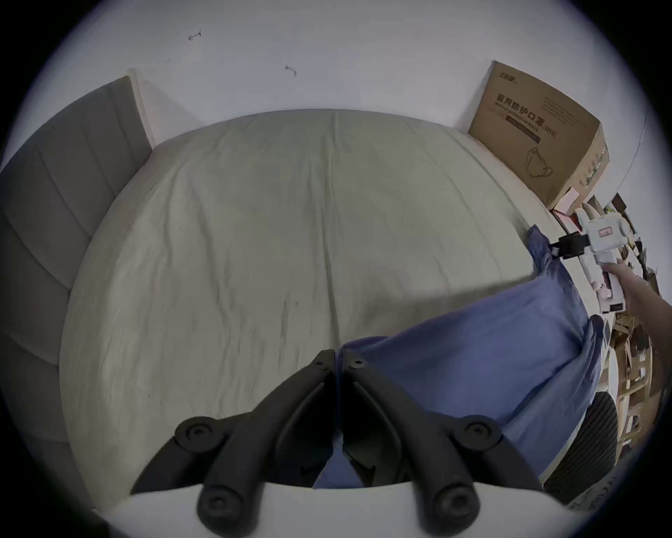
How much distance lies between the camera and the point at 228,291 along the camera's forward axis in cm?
20.0

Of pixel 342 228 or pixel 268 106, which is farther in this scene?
pixel 268 106

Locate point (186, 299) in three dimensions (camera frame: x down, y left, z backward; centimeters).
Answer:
(3.4, 17.5, -18.9)

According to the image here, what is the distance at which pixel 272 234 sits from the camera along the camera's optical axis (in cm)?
24.6

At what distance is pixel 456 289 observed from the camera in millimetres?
224

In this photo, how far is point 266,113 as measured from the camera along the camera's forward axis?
56.1 cm

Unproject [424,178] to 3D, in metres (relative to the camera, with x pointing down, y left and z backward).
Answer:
(-0.190, -0.181, -0.359)

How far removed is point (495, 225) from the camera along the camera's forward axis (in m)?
0.31

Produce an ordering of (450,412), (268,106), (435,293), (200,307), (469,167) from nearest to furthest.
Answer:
(450,412), (200,307), (435,293), (469,167), (268,106)

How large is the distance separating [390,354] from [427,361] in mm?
41

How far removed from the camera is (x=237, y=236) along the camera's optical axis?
0.787ft

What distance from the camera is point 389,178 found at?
34.0 centimetres

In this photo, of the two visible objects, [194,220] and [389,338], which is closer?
[389,338]

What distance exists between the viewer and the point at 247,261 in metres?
0.22

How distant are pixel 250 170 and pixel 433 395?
0.44m

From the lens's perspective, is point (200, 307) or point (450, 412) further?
point (200, 307)

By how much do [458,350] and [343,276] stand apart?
15.4 centimetres

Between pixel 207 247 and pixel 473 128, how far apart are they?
126.5cm

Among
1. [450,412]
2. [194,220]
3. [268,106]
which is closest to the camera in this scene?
[450,412]

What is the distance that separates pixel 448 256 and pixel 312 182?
244 mm

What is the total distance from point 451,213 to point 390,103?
0.69 metres

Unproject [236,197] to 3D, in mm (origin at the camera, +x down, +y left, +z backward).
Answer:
(-117, 162, -282)

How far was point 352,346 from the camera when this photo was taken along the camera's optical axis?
182 mm
